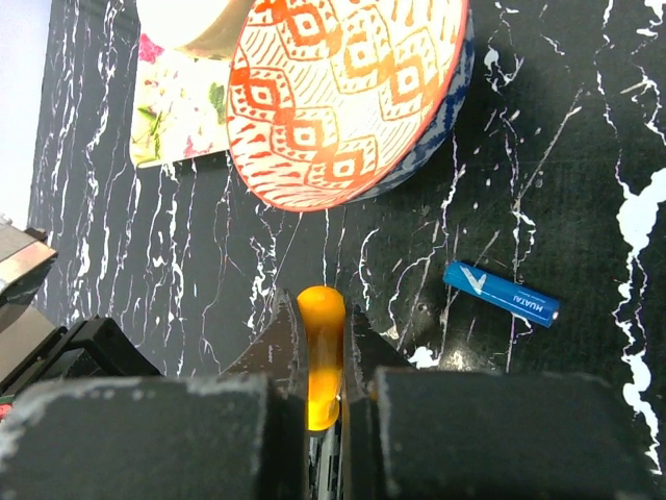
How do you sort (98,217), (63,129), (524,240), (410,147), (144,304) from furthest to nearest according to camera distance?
(63,129)
(98,217)
(144,304)
(524,240)
(410,147)

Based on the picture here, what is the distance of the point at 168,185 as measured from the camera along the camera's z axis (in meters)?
0.334

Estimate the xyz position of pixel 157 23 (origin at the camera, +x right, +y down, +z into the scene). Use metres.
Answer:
(-0.096, -0.124, 0.216)

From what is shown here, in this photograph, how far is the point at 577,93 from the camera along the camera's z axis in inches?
5.83

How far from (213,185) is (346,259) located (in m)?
0.133

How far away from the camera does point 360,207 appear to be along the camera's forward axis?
0.207 meters

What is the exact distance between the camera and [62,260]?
482 mm

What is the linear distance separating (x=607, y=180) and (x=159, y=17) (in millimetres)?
227

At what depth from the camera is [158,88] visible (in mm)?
348

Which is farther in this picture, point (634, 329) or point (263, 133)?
point (263, 133)

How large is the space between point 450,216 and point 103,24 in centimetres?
48.1

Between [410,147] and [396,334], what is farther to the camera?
[396,334]

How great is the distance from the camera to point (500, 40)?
0.549ft

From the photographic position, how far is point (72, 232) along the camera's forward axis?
1.534ft

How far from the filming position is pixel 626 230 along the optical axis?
0.136 metres

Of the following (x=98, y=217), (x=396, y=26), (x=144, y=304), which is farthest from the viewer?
(x=98, y=217)

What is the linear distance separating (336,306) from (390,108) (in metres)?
0.107

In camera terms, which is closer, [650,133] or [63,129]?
[650,133]

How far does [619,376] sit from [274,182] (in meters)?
0.148

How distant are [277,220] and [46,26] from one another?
0.638 metres

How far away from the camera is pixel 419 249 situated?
0.185m

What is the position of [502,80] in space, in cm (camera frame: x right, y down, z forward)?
(6.8, -7.1, 16.6)

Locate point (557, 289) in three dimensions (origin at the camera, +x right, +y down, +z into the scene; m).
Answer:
(0.080, 0.013, 0.148)
